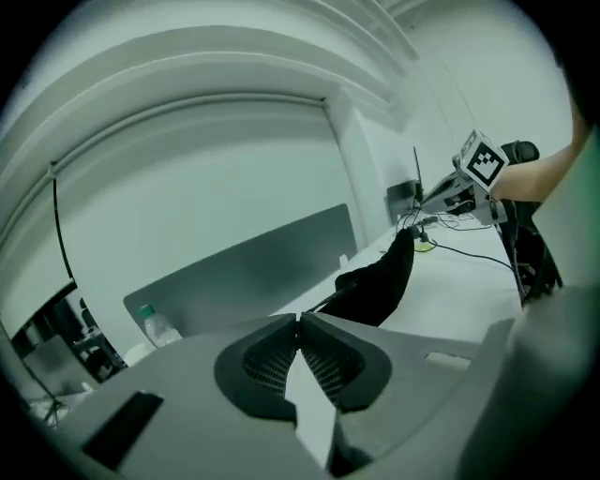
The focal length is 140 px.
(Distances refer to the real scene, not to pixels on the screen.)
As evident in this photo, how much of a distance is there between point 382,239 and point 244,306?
706 millimetres

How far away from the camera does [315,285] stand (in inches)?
19.89

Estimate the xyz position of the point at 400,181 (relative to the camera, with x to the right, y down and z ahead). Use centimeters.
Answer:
(85.2, -50.6, 100.1)

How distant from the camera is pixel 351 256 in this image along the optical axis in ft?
1.945

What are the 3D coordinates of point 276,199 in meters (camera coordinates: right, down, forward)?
(-0.119, -0.211, 0.692)

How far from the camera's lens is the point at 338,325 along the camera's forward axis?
8.1 centimetres

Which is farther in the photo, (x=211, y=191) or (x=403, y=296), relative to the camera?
(x=211, y=191)

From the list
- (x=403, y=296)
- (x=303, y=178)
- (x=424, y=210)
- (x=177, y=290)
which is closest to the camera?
(x=424, y=210)

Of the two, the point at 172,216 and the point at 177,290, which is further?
the point at 172,216

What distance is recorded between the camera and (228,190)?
1.891 ft

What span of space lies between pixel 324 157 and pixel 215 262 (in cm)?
87.4

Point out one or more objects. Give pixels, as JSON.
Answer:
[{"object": "bag", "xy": [381, 278]}]

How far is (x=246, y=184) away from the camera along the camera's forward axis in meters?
0.615

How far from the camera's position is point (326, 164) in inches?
33.40

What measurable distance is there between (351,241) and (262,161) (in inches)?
22.61

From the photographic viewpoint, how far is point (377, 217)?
0.914m

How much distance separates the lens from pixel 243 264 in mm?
372

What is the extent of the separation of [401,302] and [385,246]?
1.090 ft
